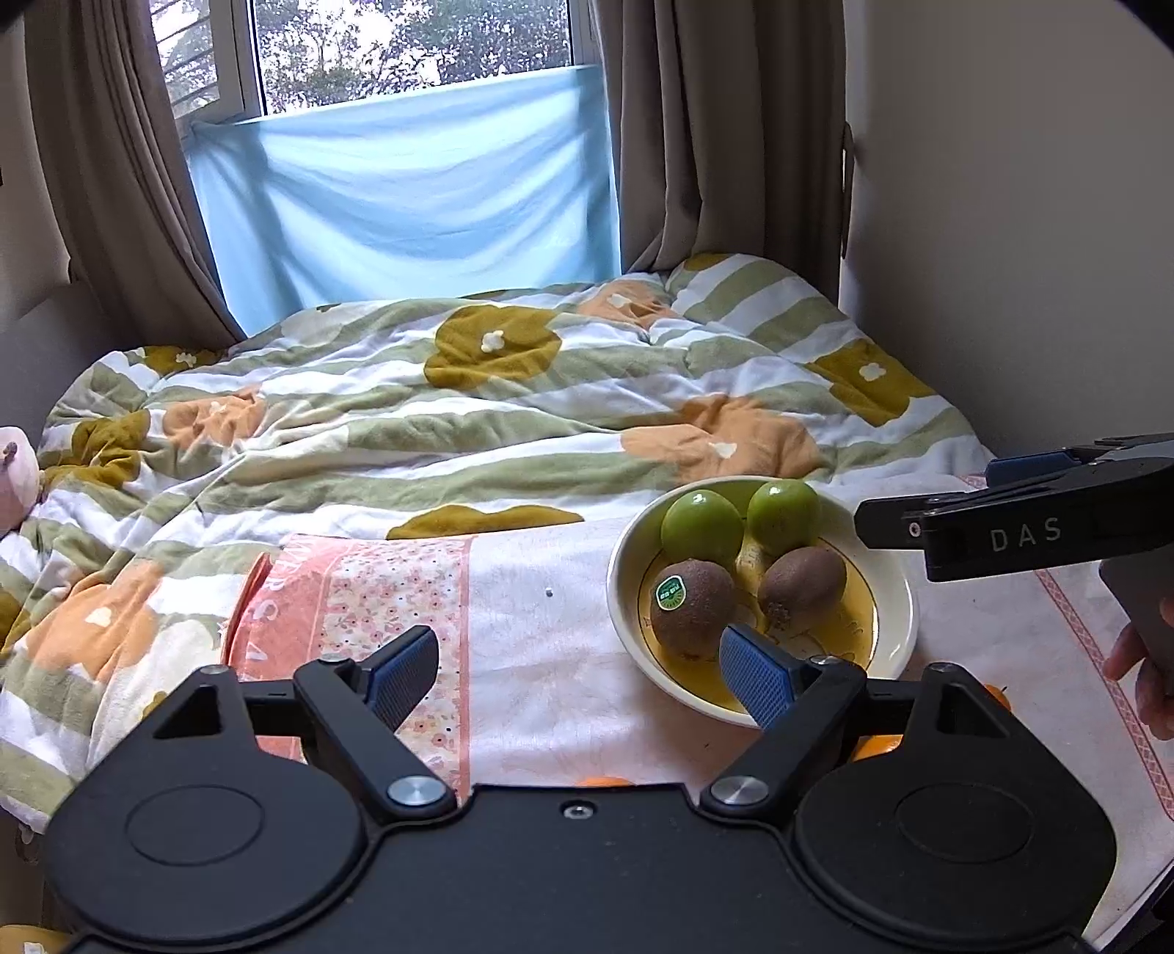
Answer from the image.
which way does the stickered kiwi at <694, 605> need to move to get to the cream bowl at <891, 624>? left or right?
right
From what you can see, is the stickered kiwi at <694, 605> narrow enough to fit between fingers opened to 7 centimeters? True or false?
true
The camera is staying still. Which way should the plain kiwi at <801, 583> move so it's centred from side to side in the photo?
left
